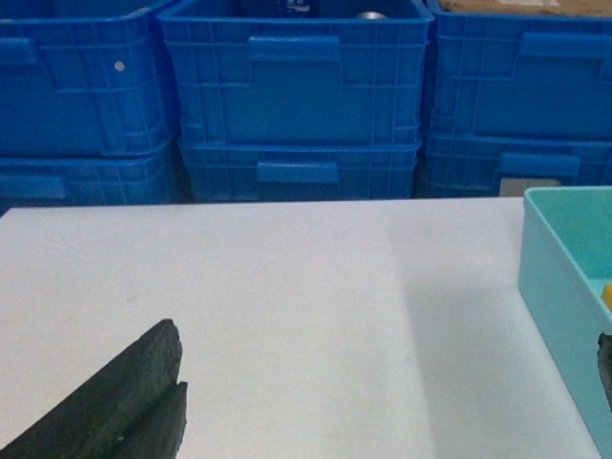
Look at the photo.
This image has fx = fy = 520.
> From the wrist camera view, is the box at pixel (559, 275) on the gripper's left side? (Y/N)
N
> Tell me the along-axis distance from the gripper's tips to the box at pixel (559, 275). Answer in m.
0.232
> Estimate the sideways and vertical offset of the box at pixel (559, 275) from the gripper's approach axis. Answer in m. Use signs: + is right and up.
[0.146, -0.169]
